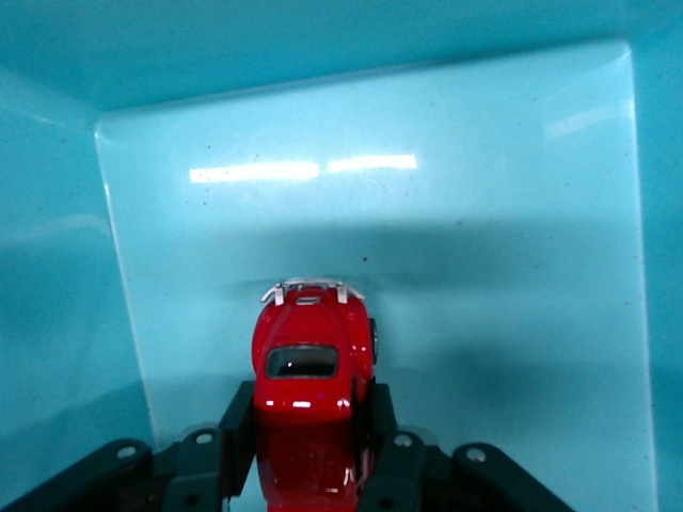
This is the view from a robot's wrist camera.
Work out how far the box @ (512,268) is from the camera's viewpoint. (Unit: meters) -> 0.169 meters
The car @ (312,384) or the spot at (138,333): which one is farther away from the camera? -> the spot at (138,333)
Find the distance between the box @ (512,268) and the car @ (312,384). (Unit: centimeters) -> 9.6 centimeters
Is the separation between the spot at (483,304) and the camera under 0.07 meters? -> no
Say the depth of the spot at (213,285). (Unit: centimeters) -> 17.4 centimeters
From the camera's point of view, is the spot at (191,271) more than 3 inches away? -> yes
